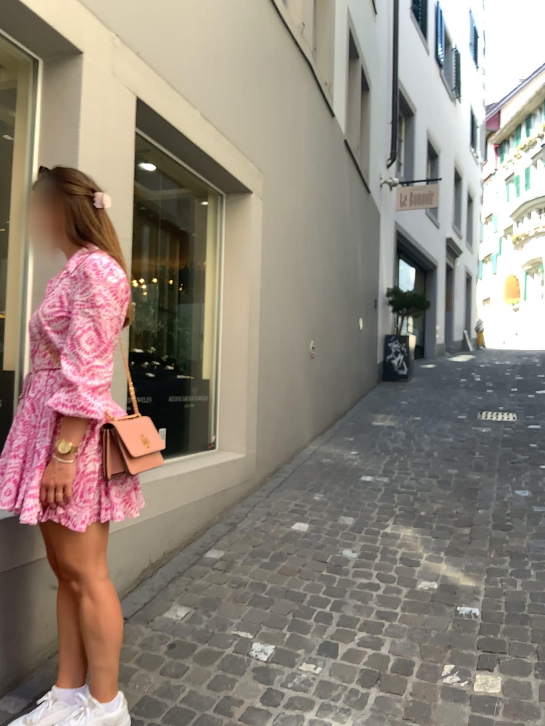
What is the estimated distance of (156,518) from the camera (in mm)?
2912

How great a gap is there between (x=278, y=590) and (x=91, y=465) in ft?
4.46

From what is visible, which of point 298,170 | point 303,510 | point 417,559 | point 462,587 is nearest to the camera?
point 462,587

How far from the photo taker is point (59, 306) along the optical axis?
68.3 inches

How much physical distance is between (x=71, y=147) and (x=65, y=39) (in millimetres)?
397

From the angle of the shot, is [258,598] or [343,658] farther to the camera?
[258,598]

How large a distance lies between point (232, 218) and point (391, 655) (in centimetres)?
280

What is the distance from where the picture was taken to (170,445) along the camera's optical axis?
14.0ft

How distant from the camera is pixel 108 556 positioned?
2650mm

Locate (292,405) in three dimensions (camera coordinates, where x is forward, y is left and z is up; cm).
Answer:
(476, -15, -35)

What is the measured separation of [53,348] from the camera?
5.75 ft

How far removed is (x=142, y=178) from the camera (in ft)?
14.3

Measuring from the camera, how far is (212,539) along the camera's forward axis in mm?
3258

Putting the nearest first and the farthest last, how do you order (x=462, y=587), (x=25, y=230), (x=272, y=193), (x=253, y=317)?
(x=25, y=230), (x=462, y=587), (x=253, y=317), (x=272, y=193)

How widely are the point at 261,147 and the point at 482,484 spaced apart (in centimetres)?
276

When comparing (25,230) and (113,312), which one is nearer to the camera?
(113,312)

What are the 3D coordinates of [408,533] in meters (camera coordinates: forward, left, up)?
(3.38, -0.75, -0.95)

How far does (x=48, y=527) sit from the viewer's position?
1781mm

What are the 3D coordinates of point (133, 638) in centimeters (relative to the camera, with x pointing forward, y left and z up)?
(233, 53, -106)

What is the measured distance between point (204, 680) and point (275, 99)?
3787 mm

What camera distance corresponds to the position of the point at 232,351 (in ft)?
13.2

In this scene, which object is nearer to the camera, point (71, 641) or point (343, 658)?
point (71, 641)

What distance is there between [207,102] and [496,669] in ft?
9.99
